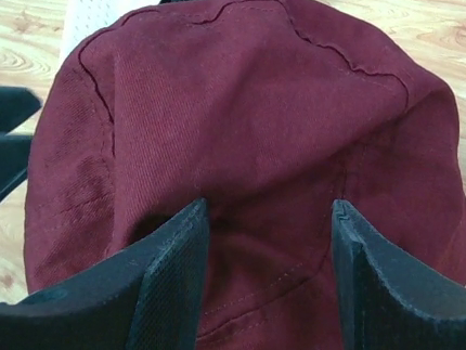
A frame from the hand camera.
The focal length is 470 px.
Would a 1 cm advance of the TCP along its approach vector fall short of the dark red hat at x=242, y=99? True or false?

true

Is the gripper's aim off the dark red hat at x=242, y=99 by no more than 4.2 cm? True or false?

true

